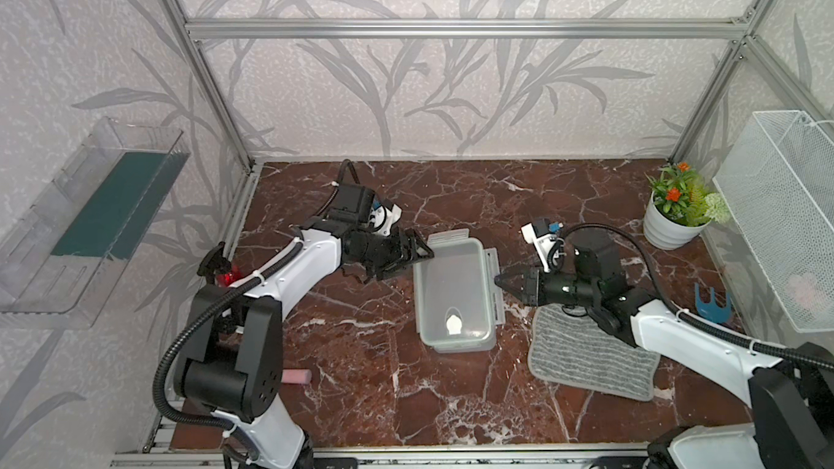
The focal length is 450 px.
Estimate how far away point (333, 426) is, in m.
0.810
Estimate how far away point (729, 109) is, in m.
1.058
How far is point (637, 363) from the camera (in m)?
0.869
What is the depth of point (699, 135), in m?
1.158
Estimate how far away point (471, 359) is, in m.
0.885
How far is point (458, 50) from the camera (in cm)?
102.5
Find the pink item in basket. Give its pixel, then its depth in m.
(803, 288), 0.764 m
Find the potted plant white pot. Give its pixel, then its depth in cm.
(660, 231), 99.0 cm
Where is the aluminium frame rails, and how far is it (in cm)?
(742, 29), 95.2 cm
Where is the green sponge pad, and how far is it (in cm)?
(114, 226), 62.8 cm
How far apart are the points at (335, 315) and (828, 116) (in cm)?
98.7
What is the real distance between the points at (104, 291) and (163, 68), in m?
0.509
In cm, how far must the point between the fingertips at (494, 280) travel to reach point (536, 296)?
11.0
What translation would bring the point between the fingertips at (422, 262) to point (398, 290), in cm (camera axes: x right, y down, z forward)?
-5.8, 7.3, 9.2
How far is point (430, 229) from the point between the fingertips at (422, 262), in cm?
20.6
